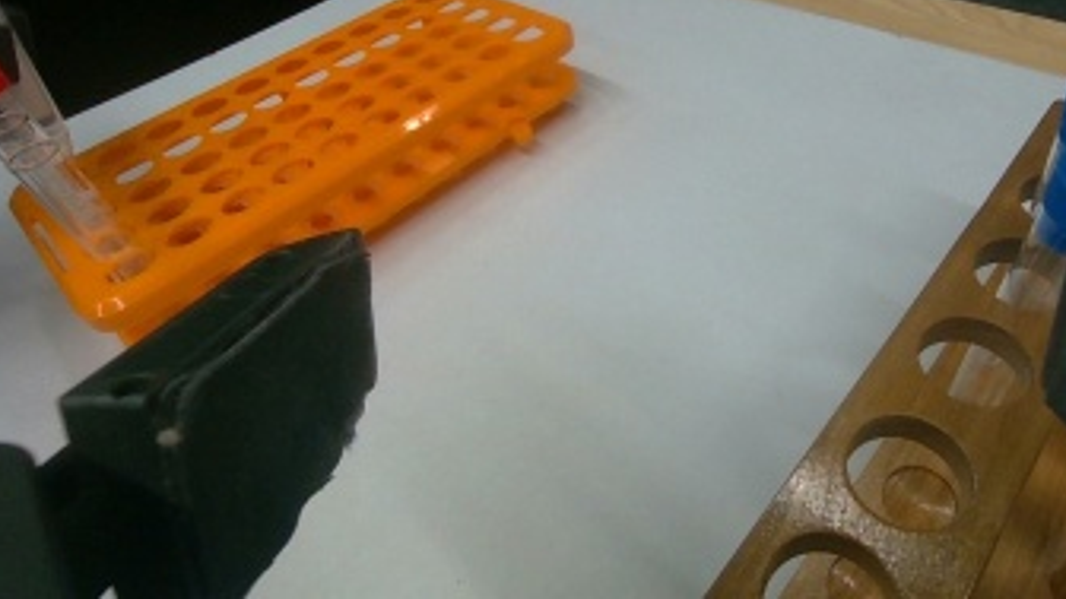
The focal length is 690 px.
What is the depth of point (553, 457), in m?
0.232
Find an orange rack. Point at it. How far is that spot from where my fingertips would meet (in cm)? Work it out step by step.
Where the fingertips would meet: at (691, 258), depth ~ 11.2 cm
Orange rack: at (312, 147), depth ~ 30.1 cm
Forward = object depth - fingertip depth = 30.1 - 11.2 = 18.9 cm
Right of the fingertips ~ -15.1 cm
Down from the fingertips ~ -3.7 cm
Distance = sqrt(forward**2 + right**2 + down**2) = sqrt(18.9**2 + (-15.1)**2 + (-3.7)**2) = 24.5 cm
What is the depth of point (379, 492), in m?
0.230
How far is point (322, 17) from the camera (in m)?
0.519
